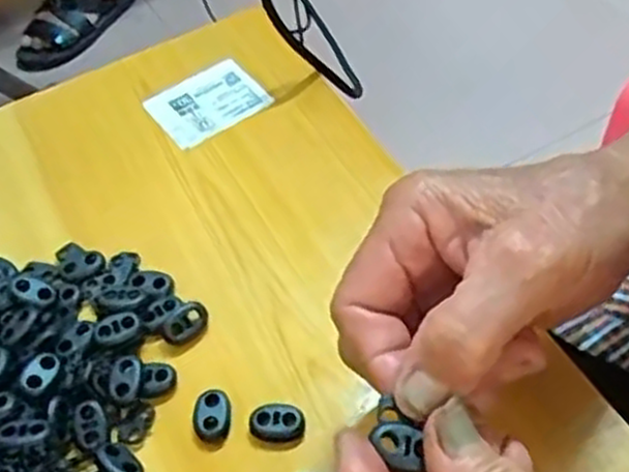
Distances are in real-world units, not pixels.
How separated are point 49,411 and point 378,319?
0.477 ft

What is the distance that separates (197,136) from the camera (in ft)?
1.409

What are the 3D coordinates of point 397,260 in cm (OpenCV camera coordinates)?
(2.7, 0.8, 26.1)

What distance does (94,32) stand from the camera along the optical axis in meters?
1.268

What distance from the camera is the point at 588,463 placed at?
302 millimetres

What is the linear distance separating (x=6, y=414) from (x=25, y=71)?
41.13 inches

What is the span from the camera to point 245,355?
342 mm

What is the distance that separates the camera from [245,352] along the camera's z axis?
34.4cm

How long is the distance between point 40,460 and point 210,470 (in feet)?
0.213

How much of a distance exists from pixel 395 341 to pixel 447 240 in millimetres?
37

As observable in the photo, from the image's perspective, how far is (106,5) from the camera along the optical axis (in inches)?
50.81

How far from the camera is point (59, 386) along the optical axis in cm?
32.3

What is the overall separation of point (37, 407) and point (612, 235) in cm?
22.6

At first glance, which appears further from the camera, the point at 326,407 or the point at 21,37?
the point at 21,37

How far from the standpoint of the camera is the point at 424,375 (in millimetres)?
242

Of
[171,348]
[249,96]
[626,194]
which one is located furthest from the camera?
[249,96]

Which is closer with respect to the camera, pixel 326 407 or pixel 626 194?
pixel 626 194

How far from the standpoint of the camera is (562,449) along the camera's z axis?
0.304 metres

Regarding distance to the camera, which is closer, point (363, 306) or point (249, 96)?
point (363, 306)

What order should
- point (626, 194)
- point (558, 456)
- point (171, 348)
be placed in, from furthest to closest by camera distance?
point (171, 348) → point (558, 456) → point (626, 194)

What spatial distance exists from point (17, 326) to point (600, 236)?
238 millimetres

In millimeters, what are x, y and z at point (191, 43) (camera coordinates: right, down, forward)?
(-76, -119, 494)

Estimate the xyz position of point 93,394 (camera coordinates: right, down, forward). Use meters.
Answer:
(-0.091, 0.065, 0.326)
